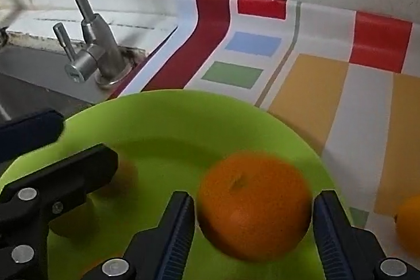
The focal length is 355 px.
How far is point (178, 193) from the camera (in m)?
0.114
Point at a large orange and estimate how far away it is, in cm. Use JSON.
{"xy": [254, 204], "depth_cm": 10.3}
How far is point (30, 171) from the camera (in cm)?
19.3
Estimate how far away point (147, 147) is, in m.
0.206
